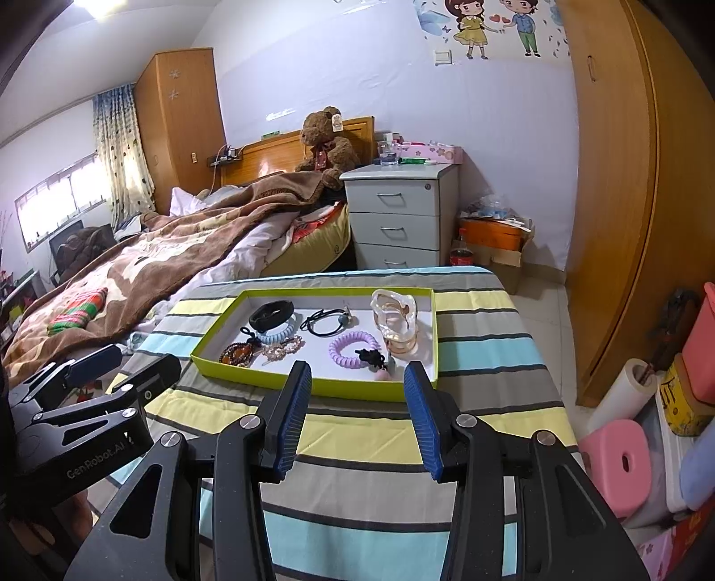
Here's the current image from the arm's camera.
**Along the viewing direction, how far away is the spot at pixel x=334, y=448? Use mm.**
approximately 212 millimeters

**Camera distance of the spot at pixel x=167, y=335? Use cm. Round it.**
approximately 38 centimeters

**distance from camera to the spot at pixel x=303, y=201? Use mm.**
approximately 1120 millimeters

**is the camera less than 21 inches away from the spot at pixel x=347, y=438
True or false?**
true

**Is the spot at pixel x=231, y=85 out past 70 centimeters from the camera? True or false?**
true

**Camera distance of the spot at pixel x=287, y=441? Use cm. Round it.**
approximately 8 centimeters

